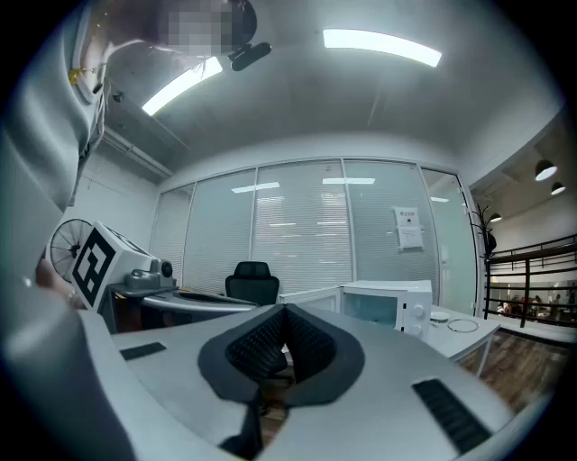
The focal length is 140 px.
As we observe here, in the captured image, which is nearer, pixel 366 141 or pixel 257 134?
pixel 366 141

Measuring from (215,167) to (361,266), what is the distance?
93.63 inches

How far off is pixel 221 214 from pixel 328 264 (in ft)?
4.67

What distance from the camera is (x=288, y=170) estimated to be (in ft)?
5.27

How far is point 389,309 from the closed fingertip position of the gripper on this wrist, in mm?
892

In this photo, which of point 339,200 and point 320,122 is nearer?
point 339,200

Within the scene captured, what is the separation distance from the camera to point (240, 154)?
1808 millimetres

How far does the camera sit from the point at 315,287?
126.9cm

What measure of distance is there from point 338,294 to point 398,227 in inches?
44.86

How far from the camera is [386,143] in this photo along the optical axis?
1435 mm

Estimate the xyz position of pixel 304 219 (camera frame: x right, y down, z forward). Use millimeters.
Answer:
(165, -175, 1435)

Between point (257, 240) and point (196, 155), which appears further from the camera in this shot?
point (196, 155)

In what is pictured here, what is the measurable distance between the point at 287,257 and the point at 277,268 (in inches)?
6.25

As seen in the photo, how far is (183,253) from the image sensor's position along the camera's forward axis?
164.9cm

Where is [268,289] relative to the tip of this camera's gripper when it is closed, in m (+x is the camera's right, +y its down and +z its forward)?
(-0.188, 0.458, 1.129)

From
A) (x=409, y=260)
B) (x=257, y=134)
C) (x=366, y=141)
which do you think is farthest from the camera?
(x=257, y=134)

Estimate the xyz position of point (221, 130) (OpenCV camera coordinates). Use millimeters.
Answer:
(-1274, -2000, 2037)

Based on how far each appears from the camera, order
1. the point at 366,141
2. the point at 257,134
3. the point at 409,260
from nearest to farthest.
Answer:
the point at 409,260 < the point at 366,141 < the point at 257,134

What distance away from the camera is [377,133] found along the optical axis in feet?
4.89

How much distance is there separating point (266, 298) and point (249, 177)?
1.48 m

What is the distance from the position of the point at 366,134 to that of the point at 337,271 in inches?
75.10

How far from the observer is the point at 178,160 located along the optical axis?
2140 millimetres

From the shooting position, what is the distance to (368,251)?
49.03 inches

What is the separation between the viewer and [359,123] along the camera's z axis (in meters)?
1.57

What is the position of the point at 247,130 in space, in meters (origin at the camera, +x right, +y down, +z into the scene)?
(-0.690, -1.770, 1.891)

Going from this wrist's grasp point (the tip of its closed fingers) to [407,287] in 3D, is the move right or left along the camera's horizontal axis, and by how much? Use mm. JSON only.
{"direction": "right", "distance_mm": 513}

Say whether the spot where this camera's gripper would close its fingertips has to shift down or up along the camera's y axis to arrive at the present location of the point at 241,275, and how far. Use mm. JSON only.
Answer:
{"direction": "down", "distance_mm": 334}
